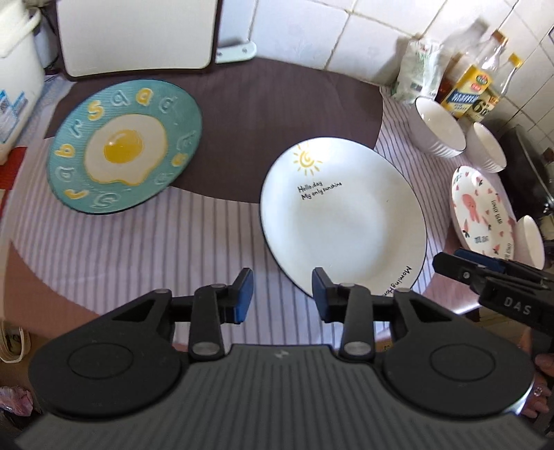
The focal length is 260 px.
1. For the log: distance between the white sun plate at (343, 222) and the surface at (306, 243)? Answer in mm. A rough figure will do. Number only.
54
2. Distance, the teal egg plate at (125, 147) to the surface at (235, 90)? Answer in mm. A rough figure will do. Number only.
180
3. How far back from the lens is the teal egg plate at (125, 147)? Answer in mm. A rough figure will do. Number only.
266
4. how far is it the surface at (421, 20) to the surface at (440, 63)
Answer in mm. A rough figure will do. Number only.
108
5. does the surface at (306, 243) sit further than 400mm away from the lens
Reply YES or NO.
NO
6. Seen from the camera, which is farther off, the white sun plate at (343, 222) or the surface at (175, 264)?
white sun plate at (343, 222)
